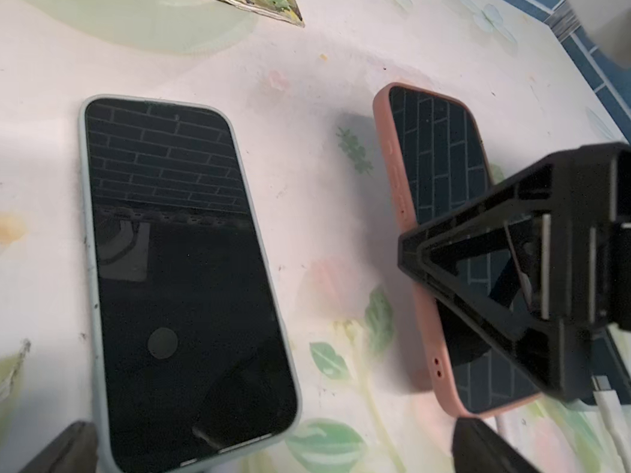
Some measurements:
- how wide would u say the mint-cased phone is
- 7.3 centimetres
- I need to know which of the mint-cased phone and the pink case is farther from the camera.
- The pink case
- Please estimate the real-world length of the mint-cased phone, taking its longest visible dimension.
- 14.6 centimetres
